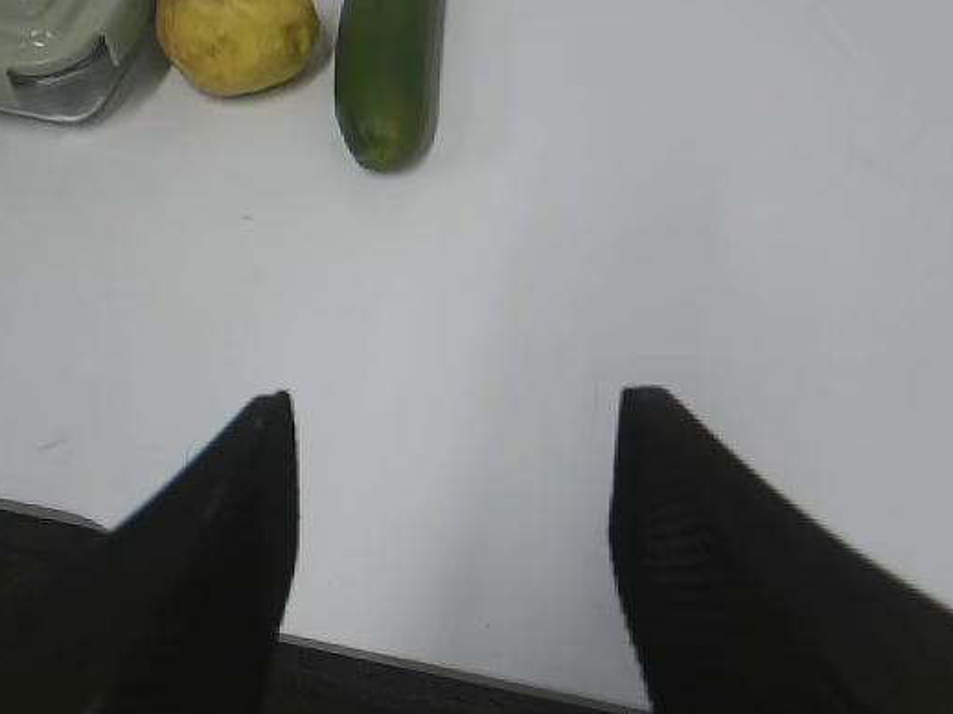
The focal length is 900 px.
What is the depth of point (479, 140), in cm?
43.8
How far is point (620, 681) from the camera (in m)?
0.304
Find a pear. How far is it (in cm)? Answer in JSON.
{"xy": [236, 15], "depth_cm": 40.6}
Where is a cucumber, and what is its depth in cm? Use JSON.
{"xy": [392, 8], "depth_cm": 43.2}
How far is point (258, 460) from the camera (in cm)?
9.7
